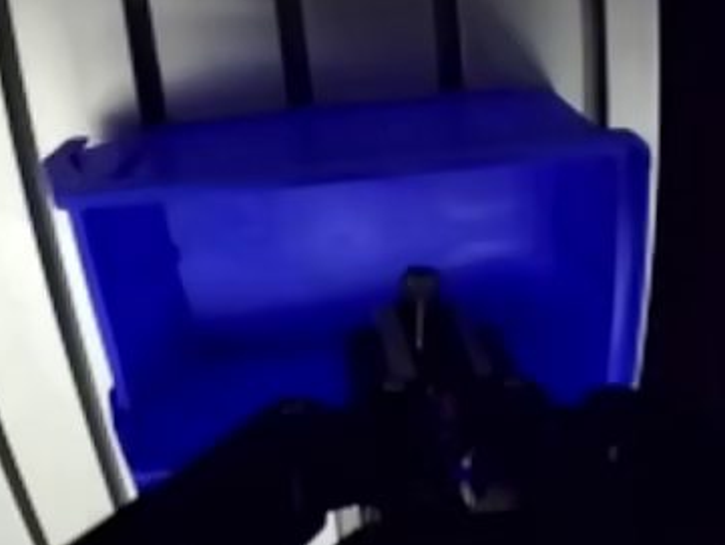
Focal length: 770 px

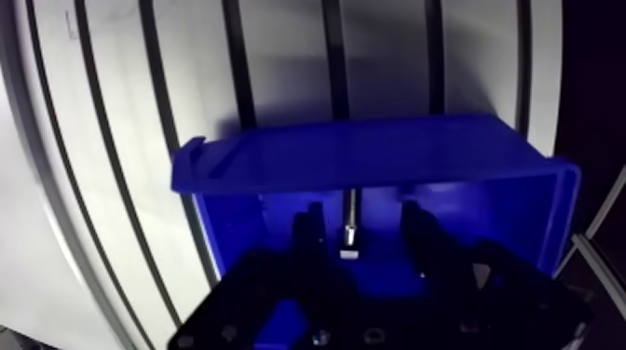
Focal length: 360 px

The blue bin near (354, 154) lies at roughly 13.8 centimetres from the camera.
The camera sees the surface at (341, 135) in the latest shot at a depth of 16.0 centimetres.
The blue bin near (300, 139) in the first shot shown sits 21.6 centimetres from the camera.
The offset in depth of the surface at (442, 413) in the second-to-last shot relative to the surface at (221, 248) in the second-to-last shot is -11.8 centimetres.
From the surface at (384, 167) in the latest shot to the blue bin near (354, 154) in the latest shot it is 1.8 centimetres.
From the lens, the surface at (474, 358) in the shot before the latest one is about 15.3 centimetres away.
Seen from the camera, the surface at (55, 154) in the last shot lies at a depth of 22.3 centimetres.
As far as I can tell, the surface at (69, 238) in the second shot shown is 25.1 centimetres from the camera.
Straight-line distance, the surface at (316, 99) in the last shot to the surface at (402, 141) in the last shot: 5.5 centimetres.
